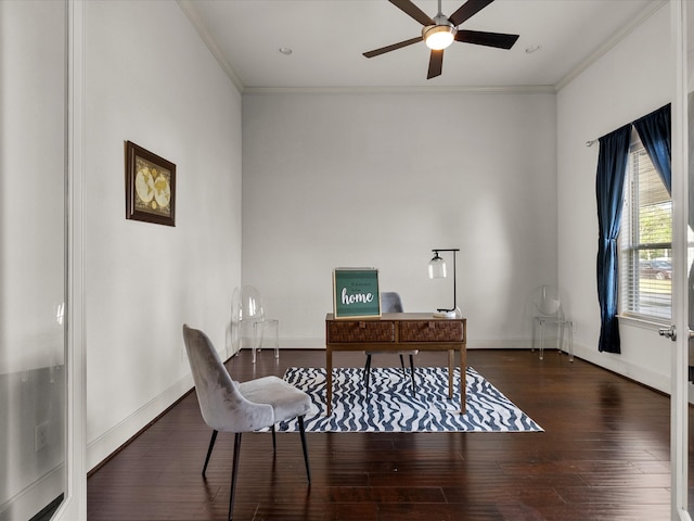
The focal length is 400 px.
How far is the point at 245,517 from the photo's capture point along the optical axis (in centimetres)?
189

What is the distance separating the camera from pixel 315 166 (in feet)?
18.2

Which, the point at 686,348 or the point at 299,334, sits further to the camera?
the point at 299,334

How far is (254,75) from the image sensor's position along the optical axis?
512cm

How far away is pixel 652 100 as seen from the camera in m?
3.71

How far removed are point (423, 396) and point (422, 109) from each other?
12.6 ft

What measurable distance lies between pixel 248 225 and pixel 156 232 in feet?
8.09

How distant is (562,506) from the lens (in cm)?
196

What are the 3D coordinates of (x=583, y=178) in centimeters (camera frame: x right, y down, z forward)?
(286, -99, 485)

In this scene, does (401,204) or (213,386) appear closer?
(213,386)

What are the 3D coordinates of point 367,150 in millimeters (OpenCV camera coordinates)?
(277, -1517, 5531)

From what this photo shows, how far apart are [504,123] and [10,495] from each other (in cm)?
593

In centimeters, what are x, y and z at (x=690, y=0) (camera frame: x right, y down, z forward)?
(132, -100, 154)

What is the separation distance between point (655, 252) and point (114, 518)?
15.4ft

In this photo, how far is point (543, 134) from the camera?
548 cm

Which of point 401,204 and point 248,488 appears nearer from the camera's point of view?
point 248,488

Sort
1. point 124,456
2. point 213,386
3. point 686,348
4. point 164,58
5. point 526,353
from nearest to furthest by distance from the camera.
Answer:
point 686,348, point 213,386, point 124,456, point 164,58, point 526,353

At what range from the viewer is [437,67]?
3.51 meters

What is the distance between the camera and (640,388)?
376 centimetres

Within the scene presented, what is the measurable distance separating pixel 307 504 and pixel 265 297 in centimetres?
372

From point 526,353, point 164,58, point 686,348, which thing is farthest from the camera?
point 526,353

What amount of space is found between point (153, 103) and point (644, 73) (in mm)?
4407

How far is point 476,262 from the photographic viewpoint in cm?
551
